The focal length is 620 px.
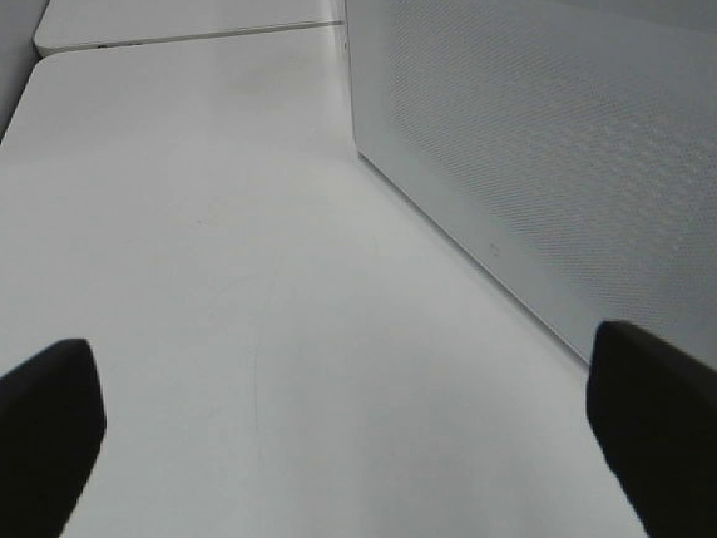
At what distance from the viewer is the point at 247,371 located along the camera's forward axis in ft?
1.36

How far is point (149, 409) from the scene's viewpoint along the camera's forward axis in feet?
1.32

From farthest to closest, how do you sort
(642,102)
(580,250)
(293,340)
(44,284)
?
(44,284)
(293,340)
(580,250)
(642,102)

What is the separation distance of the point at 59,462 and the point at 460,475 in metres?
0.29

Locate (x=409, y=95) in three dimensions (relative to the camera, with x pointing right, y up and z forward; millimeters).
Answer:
(36, 122, 433)

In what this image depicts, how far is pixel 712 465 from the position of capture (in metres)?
0.09

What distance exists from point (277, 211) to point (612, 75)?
0.30 meters

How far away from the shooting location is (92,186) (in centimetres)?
55.0

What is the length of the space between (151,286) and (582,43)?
0.34 m

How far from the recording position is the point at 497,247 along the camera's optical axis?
0.43 meters

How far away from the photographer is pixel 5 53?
65.8cm

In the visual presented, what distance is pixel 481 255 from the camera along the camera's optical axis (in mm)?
451

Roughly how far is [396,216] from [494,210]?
4.19 inches

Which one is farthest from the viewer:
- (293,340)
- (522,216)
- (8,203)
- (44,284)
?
(8,203)

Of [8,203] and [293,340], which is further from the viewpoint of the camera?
[8,203]

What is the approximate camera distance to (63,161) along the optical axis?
575 millimetres

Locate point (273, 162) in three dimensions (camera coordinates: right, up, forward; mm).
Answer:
(-76, 96, 553)

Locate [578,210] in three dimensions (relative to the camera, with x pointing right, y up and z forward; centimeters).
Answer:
(12.0, 3.2, 34.0)

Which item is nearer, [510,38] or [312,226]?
[510,38]

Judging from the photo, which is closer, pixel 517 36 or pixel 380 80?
pixel 517 36

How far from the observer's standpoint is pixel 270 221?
0.51 metres

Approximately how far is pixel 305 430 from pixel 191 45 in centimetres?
49.2

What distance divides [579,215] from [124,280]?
331 millimetres
